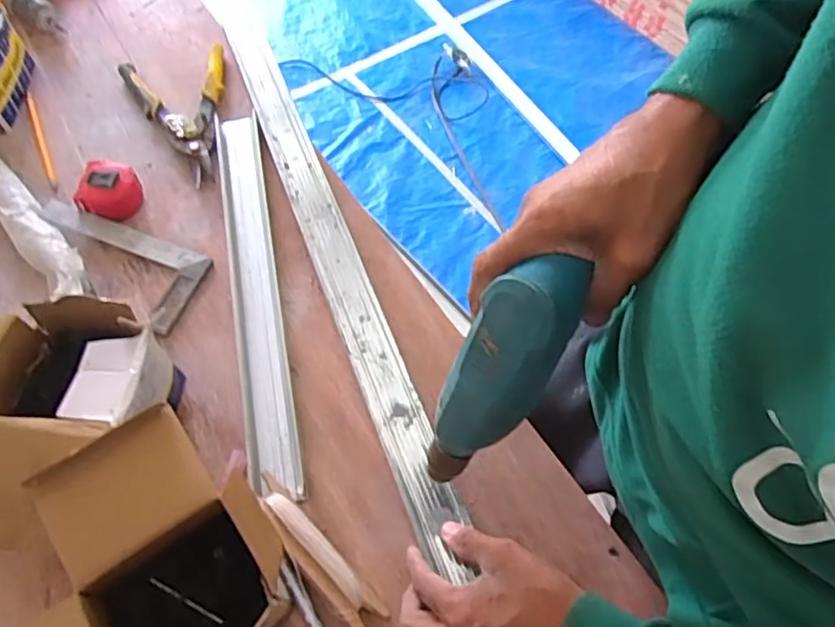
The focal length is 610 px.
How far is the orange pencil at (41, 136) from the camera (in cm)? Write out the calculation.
Edge pixels: (26, 93), (55, 191)
Real size across the view ≈ 12.7 cm
Apparent size = √((55 − 26)² + (191 − 93)²) = 102 px
Distance = focal length × real size ÷ apparent size = 610 × 12.7 ÷ 102 = 76.0 cm
